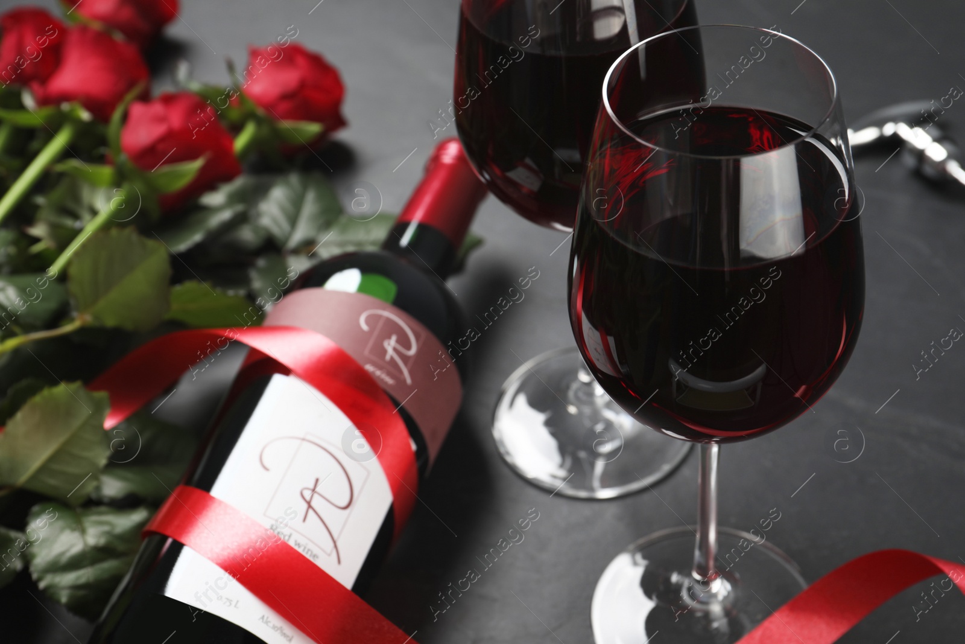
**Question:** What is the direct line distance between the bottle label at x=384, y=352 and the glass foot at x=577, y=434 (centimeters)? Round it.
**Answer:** Roughly 12 cm in a straight line.

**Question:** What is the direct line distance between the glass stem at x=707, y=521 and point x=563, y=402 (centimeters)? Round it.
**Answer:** Roughly 11 cm in a straight line.

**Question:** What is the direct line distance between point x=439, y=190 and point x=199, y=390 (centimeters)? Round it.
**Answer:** Roughly 12 cm in a straight line.

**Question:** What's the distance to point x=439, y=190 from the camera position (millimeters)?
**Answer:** The depth is 535 mm.

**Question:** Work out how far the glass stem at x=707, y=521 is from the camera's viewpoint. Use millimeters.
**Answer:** Estimated at 485 mm.

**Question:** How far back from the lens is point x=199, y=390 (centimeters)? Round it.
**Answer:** Maybe 56 cm.

